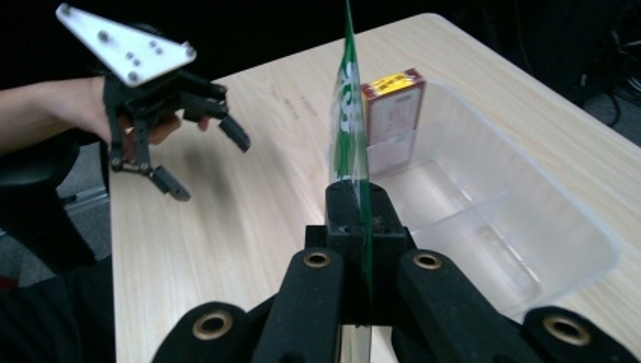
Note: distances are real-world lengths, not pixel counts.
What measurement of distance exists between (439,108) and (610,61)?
53.89 inches

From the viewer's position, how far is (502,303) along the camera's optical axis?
295mm

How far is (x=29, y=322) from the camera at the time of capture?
35.0 centimetres

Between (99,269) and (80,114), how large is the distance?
21.7cm

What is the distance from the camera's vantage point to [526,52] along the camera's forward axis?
1308mm

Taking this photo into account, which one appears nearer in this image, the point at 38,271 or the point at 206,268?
the point at 206,268

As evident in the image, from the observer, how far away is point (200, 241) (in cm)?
36.2

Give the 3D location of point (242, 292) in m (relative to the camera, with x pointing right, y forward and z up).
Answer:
(-0.076, 0.323, -0.109)

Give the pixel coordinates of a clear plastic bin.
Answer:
(483, 220)

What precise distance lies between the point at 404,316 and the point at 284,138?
39.3 cm

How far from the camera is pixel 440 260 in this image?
2.72 inches

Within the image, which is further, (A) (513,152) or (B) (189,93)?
(B) (189,93)

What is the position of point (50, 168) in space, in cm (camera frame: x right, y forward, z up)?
(-31.6, 38.2, 1.5)

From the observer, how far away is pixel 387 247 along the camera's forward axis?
7.6 centimetres

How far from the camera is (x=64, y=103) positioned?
1.045 ft

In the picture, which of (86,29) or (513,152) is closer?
(86,29)

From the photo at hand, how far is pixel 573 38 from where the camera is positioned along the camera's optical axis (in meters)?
1.157

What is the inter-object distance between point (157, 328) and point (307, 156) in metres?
0.248
